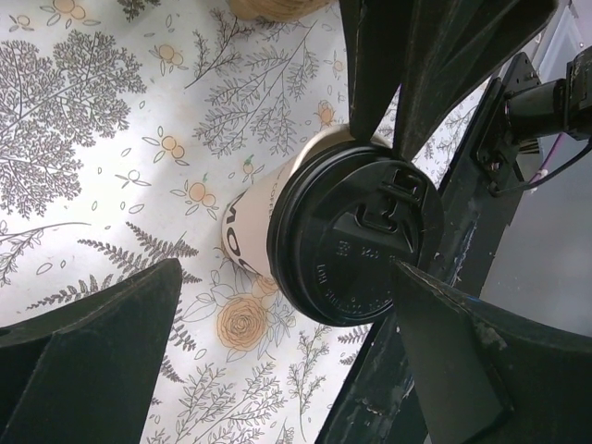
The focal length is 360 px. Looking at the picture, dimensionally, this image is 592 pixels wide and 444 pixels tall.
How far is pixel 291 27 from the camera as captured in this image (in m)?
0.293

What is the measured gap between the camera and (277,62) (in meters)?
0.285

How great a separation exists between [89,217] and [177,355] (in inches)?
4.06

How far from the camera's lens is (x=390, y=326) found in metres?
0.346

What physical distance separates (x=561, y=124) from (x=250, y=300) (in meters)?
0.401

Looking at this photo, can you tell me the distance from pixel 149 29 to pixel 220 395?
0.251 meters

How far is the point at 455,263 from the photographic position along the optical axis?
0.400 meters

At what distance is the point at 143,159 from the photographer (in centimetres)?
23.0

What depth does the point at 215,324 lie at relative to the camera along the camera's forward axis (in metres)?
0.252

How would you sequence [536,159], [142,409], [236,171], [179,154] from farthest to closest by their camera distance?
[536,159] → [236,171] → [179,154] → [142,409]

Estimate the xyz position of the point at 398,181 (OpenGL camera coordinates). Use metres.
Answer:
(0.048, 0.019, -0.158)

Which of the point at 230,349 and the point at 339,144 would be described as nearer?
the point at 339,144

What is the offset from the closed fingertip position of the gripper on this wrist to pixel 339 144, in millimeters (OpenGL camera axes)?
(24, 54, -11)

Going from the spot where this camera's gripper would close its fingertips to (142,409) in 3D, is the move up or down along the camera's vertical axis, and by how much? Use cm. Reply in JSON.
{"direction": "down", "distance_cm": 4.0}

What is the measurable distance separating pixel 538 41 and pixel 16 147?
0.651 meters

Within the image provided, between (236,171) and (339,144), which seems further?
(236,171)

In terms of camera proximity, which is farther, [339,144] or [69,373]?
[339,144]

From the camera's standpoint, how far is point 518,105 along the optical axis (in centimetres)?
43.4

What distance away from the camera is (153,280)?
0.121m

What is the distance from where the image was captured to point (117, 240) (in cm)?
22.0

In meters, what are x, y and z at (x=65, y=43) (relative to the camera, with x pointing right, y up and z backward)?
(-0.130, 0.106, -0.209)

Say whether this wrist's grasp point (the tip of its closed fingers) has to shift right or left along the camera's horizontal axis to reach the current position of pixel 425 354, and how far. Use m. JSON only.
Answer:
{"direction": "right", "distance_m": 0.044}

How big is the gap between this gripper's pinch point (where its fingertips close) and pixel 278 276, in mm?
8

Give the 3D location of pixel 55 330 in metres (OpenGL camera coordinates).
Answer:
(-0.049, -0.022, -0.076)

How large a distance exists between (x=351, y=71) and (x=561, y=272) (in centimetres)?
56.3

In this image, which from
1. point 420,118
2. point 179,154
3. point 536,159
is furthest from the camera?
point 536,159

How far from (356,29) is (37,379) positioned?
0.152 meters
